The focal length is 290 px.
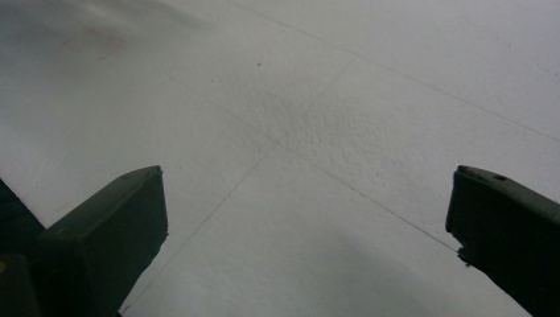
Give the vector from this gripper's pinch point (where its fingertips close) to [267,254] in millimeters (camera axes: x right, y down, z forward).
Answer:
(-14, 36, 22)

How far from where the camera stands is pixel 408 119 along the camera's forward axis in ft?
0.564

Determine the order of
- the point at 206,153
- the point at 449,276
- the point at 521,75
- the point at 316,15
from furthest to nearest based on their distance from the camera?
the point at 316,15 → the point at 521,75 → the point at 206,153 → the point at 449,276

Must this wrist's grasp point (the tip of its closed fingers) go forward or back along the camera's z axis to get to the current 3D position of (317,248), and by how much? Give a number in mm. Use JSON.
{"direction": "forward", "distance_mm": 23}

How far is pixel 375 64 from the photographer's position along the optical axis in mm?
196

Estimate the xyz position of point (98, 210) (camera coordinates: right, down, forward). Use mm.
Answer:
(-40, 11, 63)

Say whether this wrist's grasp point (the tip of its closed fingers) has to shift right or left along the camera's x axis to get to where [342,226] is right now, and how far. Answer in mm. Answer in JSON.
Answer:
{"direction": "right", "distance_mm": 22}

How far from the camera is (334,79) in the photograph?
0.621ft

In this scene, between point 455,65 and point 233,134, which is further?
point 455,65

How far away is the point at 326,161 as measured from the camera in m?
0.158

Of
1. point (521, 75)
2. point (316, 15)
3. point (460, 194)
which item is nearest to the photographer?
point (460, 194)

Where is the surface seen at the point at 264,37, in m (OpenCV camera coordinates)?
(-0.010, -0.091, 0.214)

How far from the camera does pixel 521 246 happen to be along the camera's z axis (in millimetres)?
70

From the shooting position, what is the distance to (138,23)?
230 mm

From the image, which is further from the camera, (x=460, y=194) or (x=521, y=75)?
(x=521, y=75)

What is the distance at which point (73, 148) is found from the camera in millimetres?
168

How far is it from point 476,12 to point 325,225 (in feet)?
0.708

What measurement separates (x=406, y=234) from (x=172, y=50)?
0.196 m

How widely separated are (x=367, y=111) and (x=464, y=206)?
0.099 m

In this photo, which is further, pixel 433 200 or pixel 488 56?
pixel 488 56

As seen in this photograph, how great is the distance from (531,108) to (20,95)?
330 mm

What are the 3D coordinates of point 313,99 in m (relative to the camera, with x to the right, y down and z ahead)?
(0.022, -0.038, 0.181)

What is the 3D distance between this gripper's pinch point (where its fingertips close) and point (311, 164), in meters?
0.046

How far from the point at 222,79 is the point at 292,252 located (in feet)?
0.399

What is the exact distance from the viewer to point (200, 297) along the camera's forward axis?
0.127 metres

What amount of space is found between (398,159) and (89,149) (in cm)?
17.8

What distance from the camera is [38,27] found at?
231 mm
